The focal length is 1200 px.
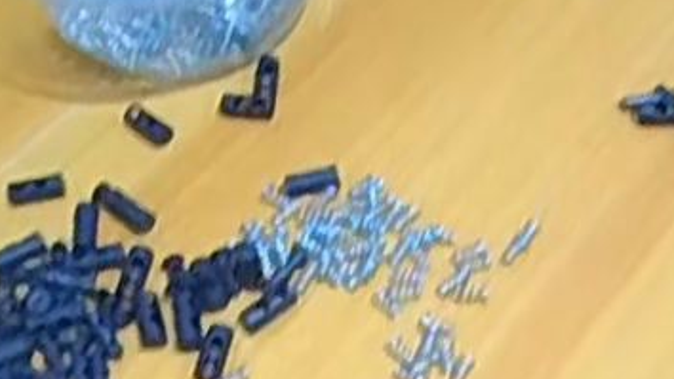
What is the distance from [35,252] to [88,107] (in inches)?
2.53

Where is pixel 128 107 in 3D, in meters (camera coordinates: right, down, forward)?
(-0.073, -0.029, 0.434)

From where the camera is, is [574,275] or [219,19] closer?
[574,275]

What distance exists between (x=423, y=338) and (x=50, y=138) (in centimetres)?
15.5

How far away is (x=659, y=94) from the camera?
41.1 cm

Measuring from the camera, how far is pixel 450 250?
381mm

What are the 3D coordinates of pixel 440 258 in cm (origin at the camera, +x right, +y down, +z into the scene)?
(3.3, 2.2, 38.0)

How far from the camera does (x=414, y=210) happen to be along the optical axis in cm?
39.3

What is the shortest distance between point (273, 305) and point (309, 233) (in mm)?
28

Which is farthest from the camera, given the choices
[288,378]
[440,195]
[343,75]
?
[343,75]

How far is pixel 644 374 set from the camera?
34.9cm

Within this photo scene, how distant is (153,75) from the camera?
442mm

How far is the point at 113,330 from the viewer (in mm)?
374

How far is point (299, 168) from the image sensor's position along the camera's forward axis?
0.411 metres

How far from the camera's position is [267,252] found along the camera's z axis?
0.386m

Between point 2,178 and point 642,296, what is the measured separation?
217 mm

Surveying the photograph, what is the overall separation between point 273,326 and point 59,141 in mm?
110

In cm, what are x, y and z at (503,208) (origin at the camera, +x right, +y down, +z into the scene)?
(5.4, 0.6, 38.8)

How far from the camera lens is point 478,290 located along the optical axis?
371 mm

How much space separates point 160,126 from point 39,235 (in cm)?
5.8

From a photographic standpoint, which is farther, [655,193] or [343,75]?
[343,75]

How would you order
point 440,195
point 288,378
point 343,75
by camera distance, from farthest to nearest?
point 343,75 > point 440,195 > point 288,378

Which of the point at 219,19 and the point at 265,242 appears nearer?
the point at 265,242
